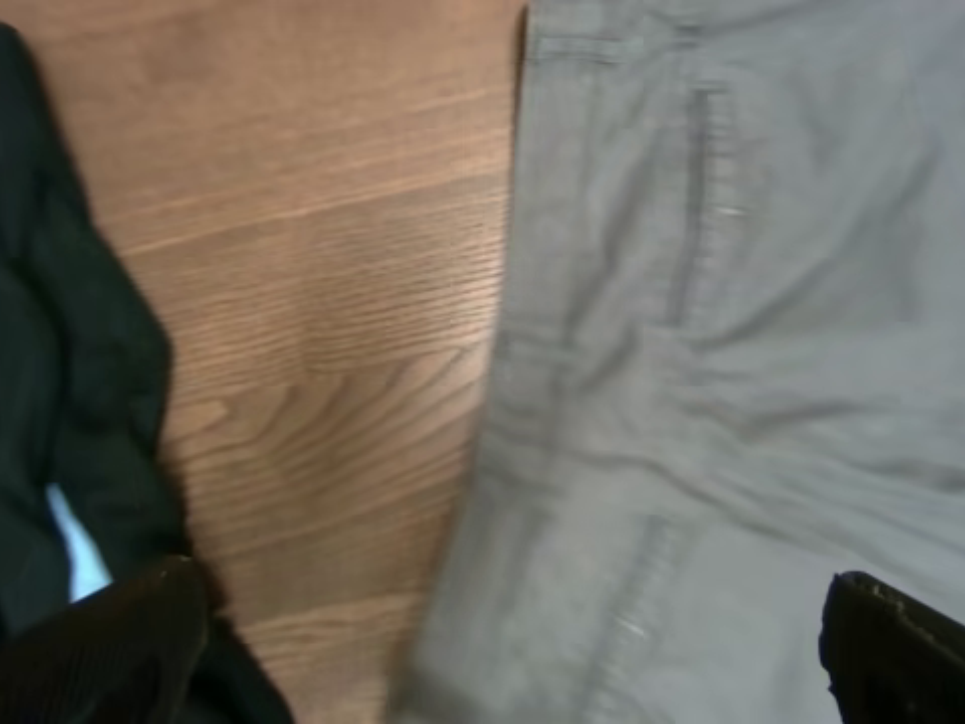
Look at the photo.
If the camera had to face the black garment at (21, 350) squarely, which way would it rotate, right or left?
left

If you guide a person facing the camera toward the black garment at (21, 350) by clock directions, with 12 straight ahead, is it closer to 3 o'clock or 9 o'clock?
3 o'clock

